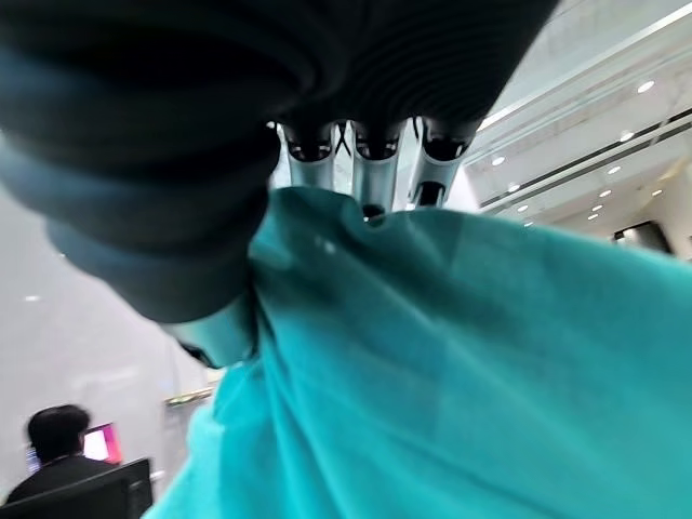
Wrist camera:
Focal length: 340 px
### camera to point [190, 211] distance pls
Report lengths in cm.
Roughly 6.1 cm

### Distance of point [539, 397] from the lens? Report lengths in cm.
Roughly 7.9 cm

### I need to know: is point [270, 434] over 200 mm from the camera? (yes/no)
No

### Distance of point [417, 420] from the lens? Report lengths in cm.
Roughly 8.1 cm

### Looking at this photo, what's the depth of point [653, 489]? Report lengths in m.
Roughly 0.072 m

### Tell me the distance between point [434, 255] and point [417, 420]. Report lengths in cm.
Roughly 4.4 cm

